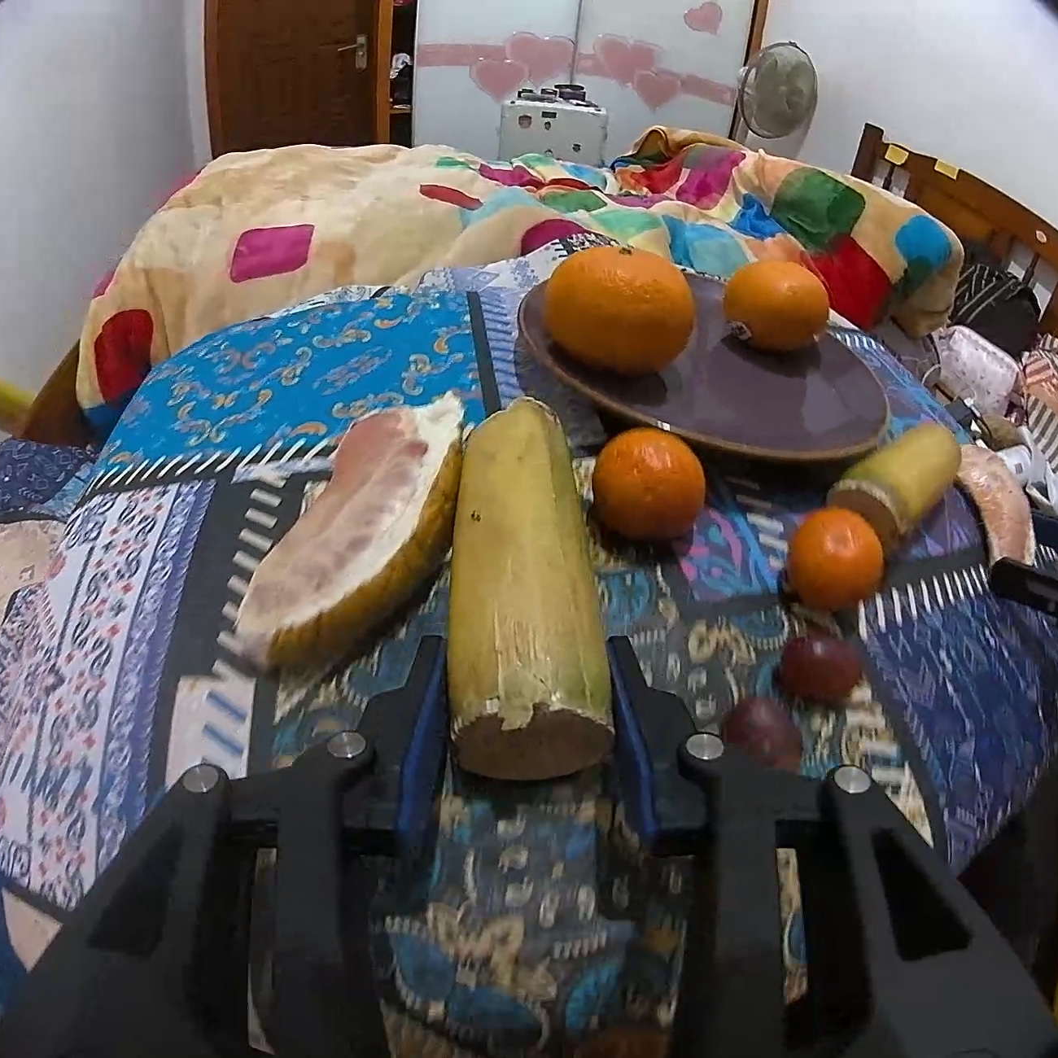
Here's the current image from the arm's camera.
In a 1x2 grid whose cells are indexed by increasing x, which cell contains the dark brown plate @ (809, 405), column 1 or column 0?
column 1

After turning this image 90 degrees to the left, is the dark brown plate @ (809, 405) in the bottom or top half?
top

